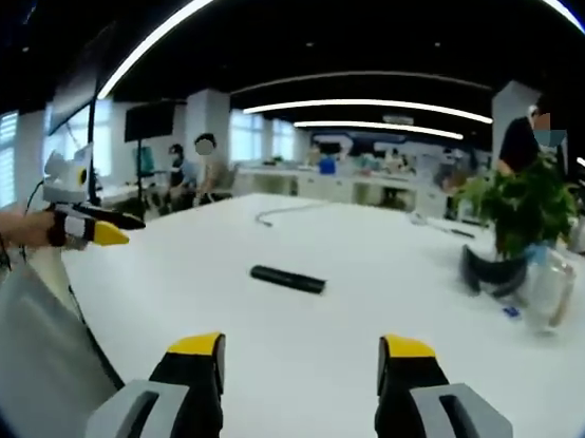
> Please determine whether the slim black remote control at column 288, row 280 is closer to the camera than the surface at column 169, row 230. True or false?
True
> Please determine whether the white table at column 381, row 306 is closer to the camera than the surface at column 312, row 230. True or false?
True
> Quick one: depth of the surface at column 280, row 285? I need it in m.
About 0.409 m.
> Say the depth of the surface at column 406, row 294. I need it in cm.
It's roughly 36.6 cm from the lens.
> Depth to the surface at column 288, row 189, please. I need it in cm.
It's about 380.1 cm away.
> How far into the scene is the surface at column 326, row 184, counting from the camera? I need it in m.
Looks like 2.795 m.
